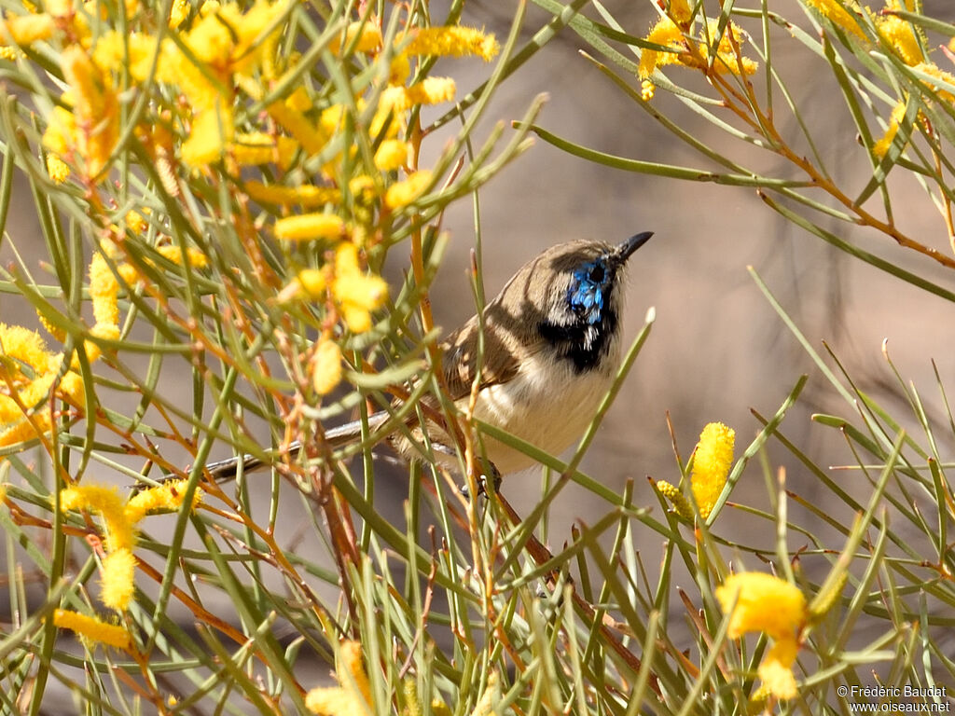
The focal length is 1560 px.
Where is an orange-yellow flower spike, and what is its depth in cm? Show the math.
Pixel: (712, 465)
Edges: (701, 516), (720, 423)
Size in the image = sqrt((720 - 701)^2 + (516 - 423)^2) = 95 px
Actual size ≈ 2.4 cm
Distance from the camera = focal length * actual size / size in the image = 1560 * 2.4 / 95 = 39.4 cm
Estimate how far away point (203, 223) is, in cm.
36.2
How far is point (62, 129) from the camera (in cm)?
33.6
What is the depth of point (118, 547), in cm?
36.3
